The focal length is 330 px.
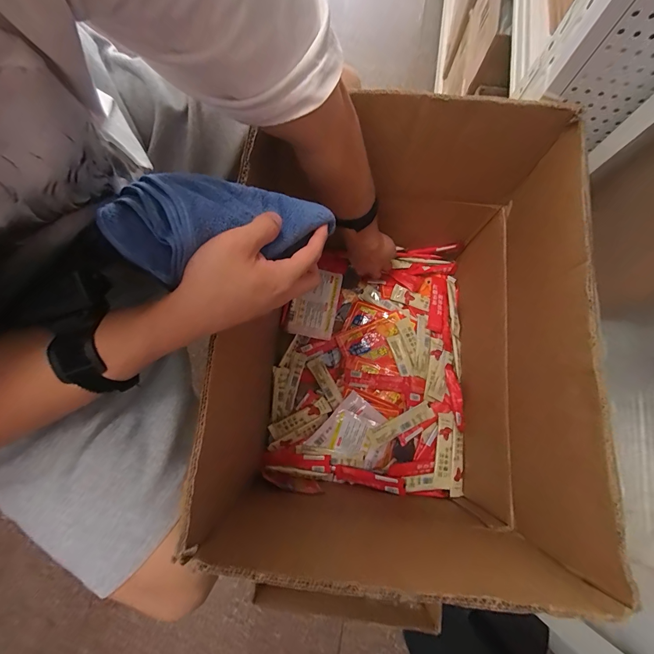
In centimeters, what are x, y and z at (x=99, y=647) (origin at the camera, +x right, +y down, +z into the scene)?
(-55.0, 77.5, 80.7)

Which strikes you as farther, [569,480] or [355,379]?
[355,379]

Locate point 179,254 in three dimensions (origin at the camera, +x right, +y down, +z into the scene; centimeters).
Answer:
(-11.8, -5.9, 26.8)

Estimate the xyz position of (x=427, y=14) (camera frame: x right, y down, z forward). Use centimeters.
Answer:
(39.3, -122.1, 130.4)

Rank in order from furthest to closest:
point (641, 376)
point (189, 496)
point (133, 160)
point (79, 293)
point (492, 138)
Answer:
point (641, 376) → point (492, 138) → point (133, 160) → point (189, 496) → point (79, 293)

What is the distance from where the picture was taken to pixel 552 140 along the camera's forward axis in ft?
1.436

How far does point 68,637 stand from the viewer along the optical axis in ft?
2.650

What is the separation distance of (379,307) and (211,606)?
0.849 meters

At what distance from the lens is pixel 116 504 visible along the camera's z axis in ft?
1.046

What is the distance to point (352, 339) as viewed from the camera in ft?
2.389

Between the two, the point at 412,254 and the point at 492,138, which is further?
the point at 412,254

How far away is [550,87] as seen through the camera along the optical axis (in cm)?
41.1

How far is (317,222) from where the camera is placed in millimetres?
320

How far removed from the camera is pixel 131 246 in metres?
0.271

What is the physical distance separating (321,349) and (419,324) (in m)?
0.220

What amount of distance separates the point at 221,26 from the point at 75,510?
16.12 inches

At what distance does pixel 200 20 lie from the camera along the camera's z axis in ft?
0.668

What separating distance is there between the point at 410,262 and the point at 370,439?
0.396 m

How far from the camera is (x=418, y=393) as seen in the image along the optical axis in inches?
26.24

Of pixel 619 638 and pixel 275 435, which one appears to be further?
pixel 275 435

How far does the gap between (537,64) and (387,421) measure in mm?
591

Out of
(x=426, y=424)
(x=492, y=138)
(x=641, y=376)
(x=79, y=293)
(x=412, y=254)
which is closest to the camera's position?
(x=79, y=293)

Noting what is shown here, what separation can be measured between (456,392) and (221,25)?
0.643m
